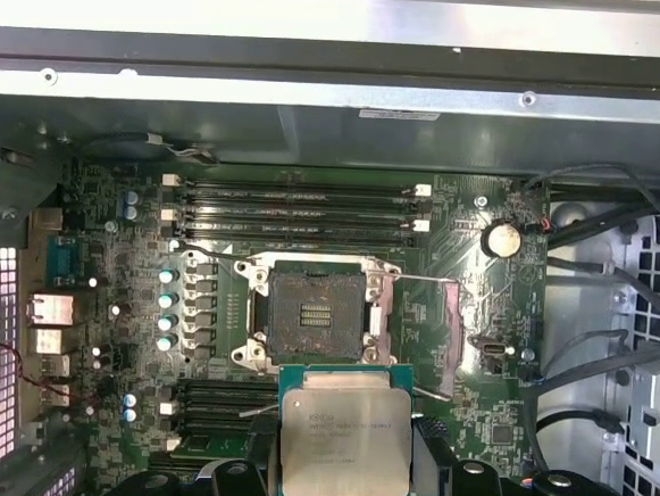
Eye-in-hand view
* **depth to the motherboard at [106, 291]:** 0.277 m
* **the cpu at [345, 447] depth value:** 0.141 m
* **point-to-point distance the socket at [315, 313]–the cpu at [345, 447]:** 0.139 m
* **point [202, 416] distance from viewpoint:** 0.274 m
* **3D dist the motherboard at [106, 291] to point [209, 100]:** 0.194 m
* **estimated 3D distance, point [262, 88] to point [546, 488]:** 0.124 m
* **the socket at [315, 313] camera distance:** 0.277 m
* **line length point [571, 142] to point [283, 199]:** 0.157 m
